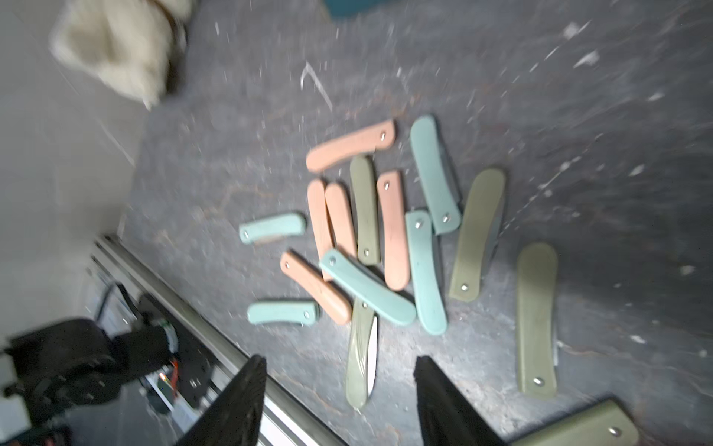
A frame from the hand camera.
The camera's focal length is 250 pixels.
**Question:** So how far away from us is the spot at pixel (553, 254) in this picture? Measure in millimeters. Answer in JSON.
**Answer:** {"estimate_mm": 183}

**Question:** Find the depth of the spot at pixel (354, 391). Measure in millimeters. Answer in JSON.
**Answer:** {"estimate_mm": 245}

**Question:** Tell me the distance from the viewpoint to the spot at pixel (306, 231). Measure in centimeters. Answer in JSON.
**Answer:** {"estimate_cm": 28.7}

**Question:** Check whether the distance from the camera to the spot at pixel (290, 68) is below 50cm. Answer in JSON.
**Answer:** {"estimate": true}

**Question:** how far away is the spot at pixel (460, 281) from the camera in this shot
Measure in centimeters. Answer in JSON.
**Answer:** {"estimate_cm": 20.6}

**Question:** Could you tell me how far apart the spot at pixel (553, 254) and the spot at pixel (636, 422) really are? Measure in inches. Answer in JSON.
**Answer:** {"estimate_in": 4.1}

